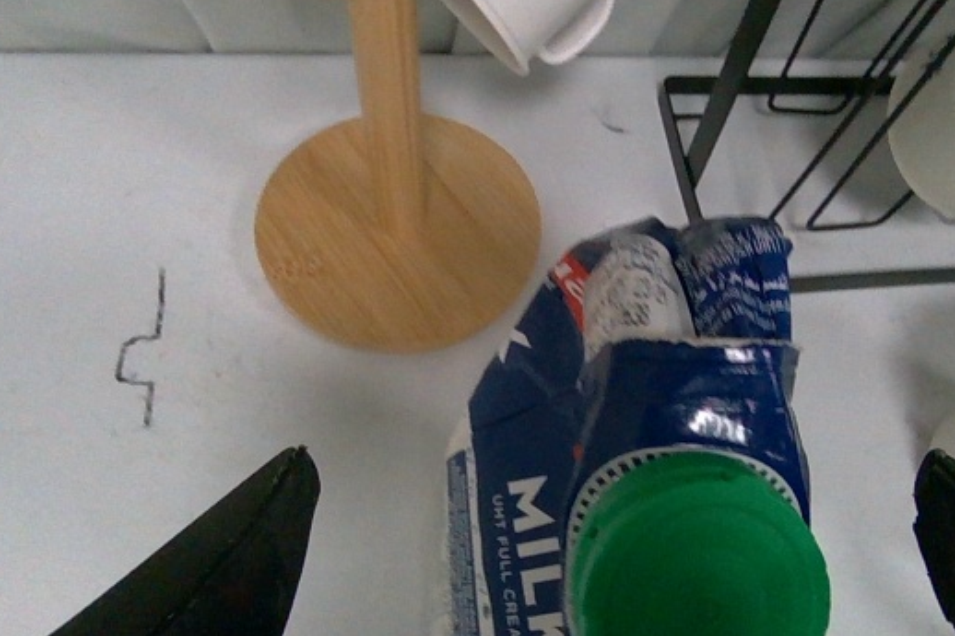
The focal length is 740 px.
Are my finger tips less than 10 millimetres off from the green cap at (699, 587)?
no

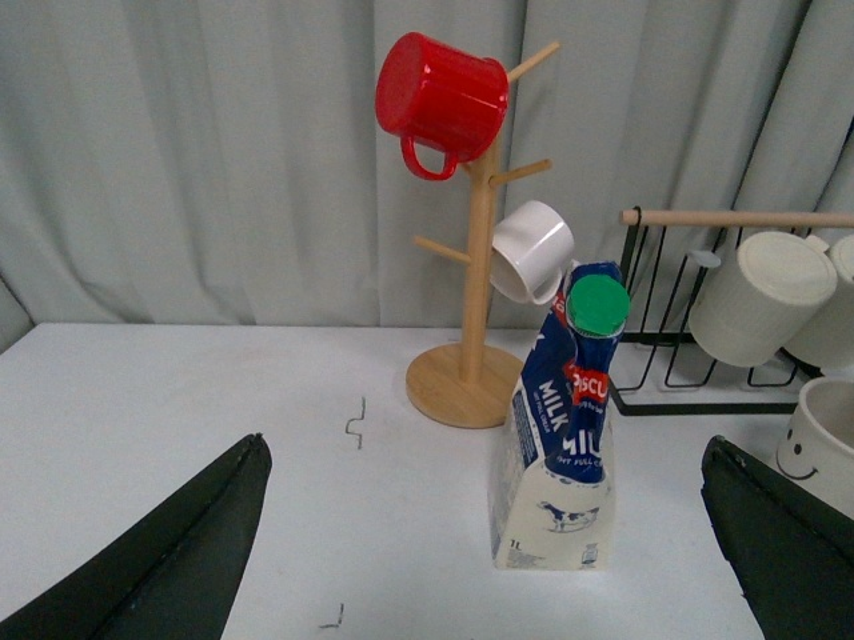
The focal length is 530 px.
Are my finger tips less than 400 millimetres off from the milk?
yes

